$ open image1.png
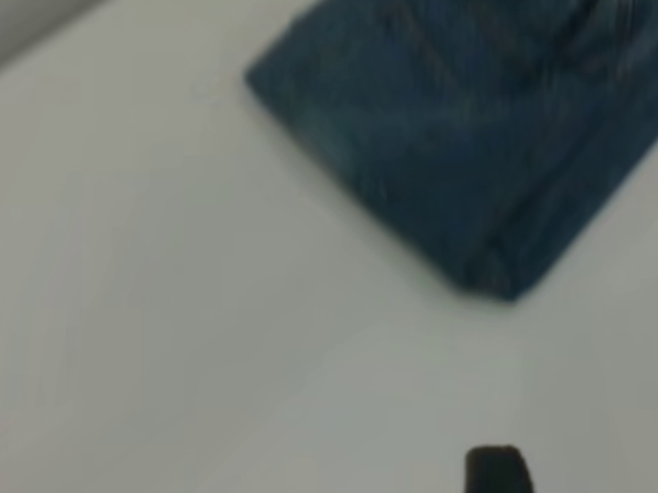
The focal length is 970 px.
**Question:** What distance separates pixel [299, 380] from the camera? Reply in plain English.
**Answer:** Relative to the camera, pixel [299, 380] sits at a depth of 52.7cm.

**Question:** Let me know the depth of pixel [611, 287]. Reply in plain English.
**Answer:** In this image, the depth of pixel [611, 287] is roughly 52.8cm.

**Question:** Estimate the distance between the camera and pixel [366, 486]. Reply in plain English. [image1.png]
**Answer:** Pixel [366, 486] sits 50.2cm from the camera.

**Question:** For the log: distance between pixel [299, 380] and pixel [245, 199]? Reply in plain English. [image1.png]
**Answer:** A straight line from pixel [299, 380] to pixel [245, 199] would be 11.3cm long.

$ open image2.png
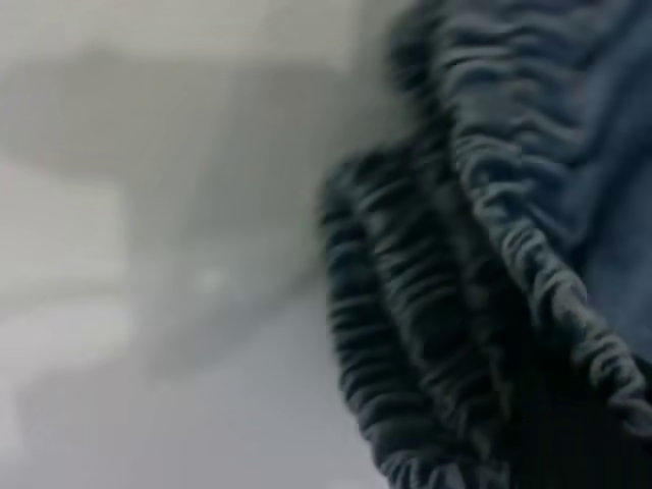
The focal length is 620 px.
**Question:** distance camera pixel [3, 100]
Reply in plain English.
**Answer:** The camera sees pixel [3, 100] at a depth of 13.7cm.

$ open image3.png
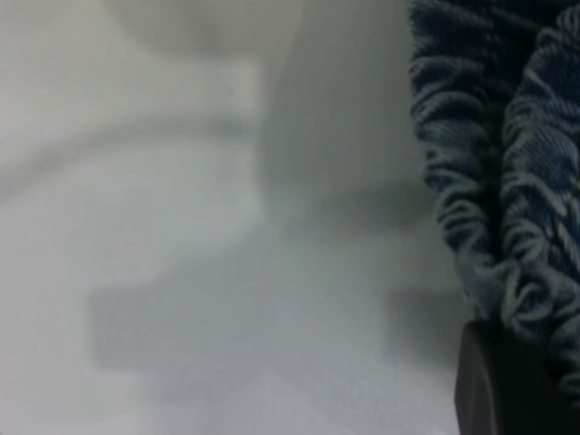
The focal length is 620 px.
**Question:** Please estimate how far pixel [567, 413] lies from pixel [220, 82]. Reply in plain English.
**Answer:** Pixel [567, 413] and pixel [220, 82] are 8.7cm apart.

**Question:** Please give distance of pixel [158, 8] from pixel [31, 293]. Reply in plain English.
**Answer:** The distance of pixel [158, 8] from pixel [31, 293] is about 6.4cm.

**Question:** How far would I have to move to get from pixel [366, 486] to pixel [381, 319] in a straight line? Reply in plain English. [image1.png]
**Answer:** Pixel [366, 486] and pixel [381, 319] sit about 9.1cm from each other.

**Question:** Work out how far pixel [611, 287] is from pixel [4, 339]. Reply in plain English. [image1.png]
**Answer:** Between pixel [611, 287] and pixel [4, 339], the distance is 33.5cm.

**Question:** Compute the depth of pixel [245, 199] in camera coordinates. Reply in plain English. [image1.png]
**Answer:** The image puts pixel [245, 199] at a depth of 56.9cm.

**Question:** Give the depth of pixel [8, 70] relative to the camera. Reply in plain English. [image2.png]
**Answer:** From where the picture was taken, pixel [8, 70] is about 13.7cm away.

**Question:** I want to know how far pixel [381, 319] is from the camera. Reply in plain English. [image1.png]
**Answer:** Along the camera's viewing axis, pixel [381, 319] is 53.4cm out.

